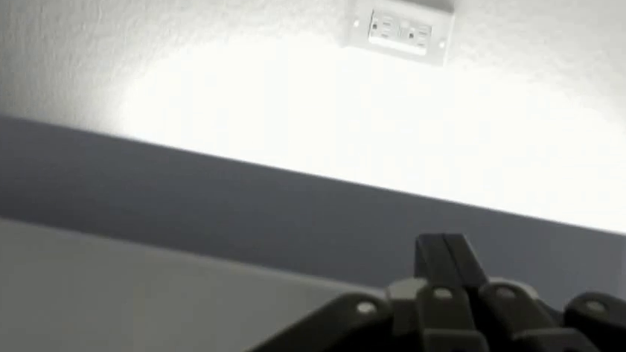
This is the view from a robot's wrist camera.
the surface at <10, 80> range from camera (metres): 0.528
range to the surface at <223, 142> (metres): 0.548
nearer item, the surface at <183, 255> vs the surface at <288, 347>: surface at <288, 347>
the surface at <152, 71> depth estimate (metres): 0.544
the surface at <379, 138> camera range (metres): 0.569
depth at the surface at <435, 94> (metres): 0.579
